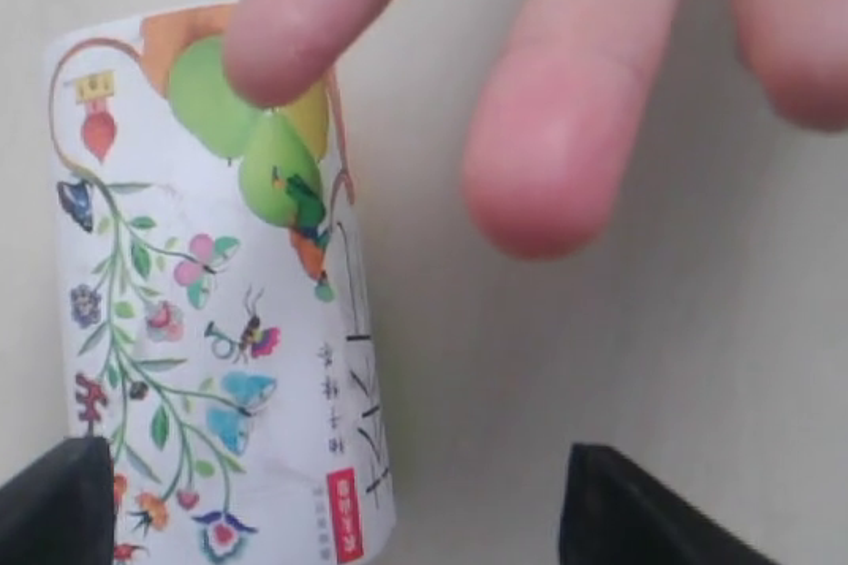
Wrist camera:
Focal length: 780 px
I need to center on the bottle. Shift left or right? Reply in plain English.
The lateral correction needed for the bottle is to the left.

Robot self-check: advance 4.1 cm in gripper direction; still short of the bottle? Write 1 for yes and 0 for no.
0

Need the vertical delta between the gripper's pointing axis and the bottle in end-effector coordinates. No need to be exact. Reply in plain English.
The end-effector-frame vertical offset from the gripper line to the bottle comes out to 1 cm up.

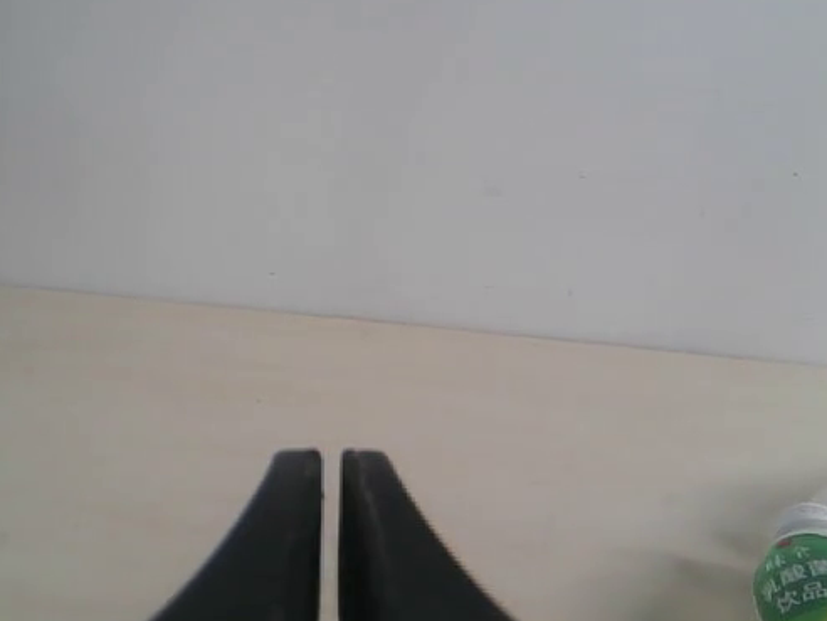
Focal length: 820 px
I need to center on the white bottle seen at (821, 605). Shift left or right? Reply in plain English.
The lateral correction needed for the white bottle seen at (821, 605) is to the right.

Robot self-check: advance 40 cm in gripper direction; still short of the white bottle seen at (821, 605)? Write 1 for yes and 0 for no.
0

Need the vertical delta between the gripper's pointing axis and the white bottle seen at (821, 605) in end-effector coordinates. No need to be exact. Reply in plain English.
The end-effector-frame vertical offset from the gripper line to the white bottle seen at (821, 605) comes out to 18 cm down.

